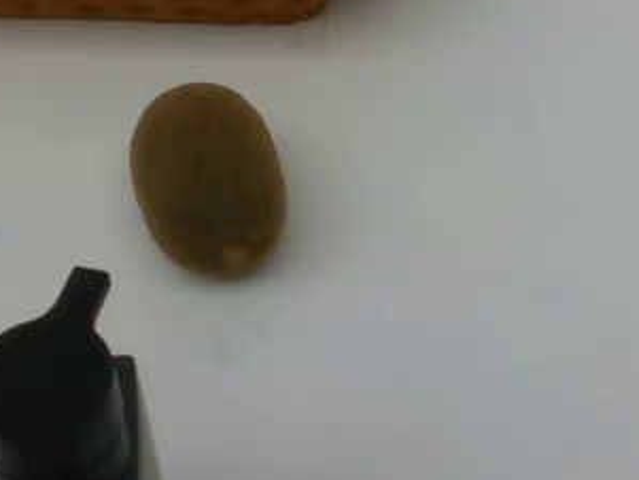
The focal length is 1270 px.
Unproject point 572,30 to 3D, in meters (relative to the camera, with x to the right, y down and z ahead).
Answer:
(0.111, -0.092, 0.554)

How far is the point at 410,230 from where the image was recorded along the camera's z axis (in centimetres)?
48.2

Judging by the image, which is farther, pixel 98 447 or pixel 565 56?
pixel 565 56

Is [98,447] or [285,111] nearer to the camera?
[98,447]

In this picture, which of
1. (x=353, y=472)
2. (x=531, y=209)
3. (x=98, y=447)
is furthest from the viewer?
(x=531, y=209)

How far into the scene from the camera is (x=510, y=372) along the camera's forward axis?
43.9 centimetres

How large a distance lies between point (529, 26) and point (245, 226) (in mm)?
187

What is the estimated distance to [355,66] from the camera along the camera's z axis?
543mm

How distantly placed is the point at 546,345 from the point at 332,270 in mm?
82

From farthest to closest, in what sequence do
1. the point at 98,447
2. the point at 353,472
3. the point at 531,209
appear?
the point at 531,209 > the point at 353,472 > the point at 98,447

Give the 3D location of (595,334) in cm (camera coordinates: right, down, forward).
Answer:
(9.7, 3.3, 44.8)

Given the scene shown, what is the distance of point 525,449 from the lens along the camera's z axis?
16.52 inches

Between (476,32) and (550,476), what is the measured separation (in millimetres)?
219

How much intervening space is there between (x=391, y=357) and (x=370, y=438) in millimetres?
33

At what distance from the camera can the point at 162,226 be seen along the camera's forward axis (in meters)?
0.444

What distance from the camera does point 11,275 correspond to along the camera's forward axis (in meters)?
0.473

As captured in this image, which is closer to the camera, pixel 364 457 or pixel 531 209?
pixel 364 457

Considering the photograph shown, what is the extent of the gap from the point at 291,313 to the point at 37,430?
197mm

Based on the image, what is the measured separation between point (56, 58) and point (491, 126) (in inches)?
7.45

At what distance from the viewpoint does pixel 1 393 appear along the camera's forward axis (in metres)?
0.272

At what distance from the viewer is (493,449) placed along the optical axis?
420 mm

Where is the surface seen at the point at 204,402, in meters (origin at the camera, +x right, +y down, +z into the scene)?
(-0.038, 0.054, 0.435)

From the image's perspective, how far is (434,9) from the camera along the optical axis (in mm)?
566
